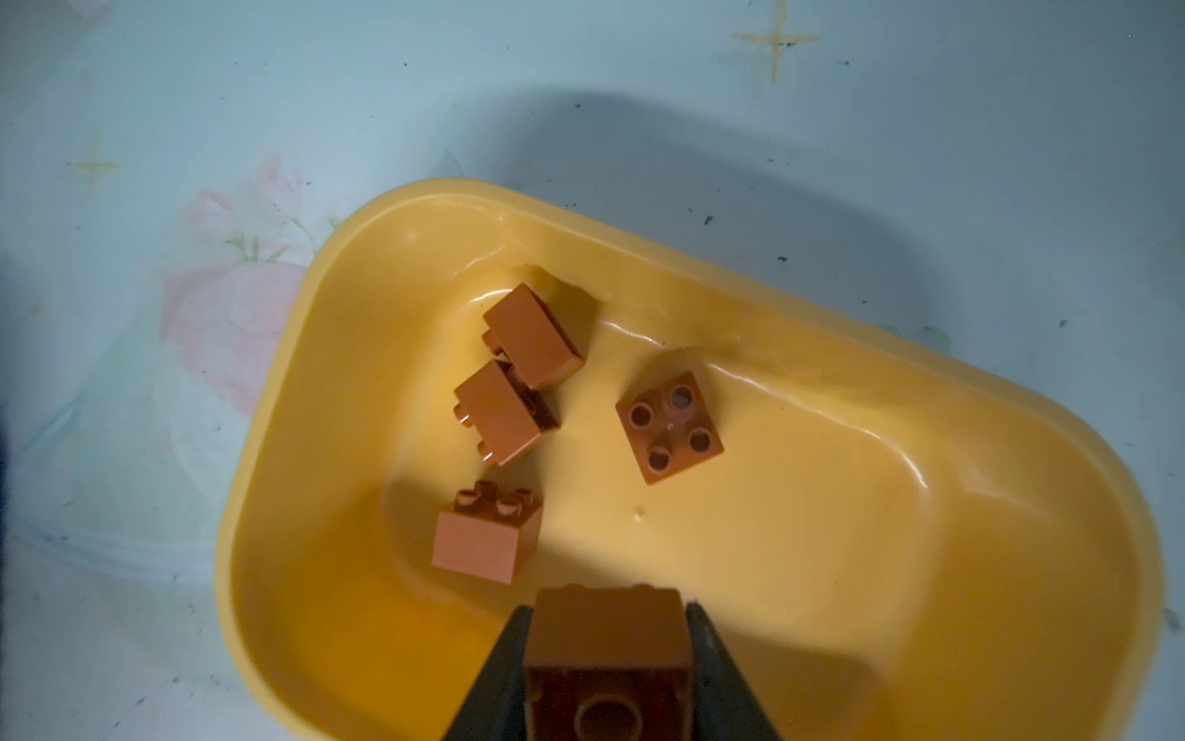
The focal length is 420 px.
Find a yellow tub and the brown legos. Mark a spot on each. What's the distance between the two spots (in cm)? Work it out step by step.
Yellow tub: pixel (833, 545), depth ≈ 17.4 cm
Brown legos: pixel (668, 427), depth ≈ 16.1 cm
Difference in the image plane ≈ 8.5 cm
Depth difference = 17.4 - 16.1 = 1.3 cm
Distance = √(difference in the image plane² + depth difference²) = √(8.5² + 1.3²) = 8.6 cm
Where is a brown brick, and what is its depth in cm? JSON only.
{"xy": [607, 643], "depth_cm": 7.3}
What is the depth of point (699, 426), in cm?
15.7
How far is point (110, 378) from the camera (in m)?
0.212
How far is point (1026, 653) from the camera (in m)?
0.130
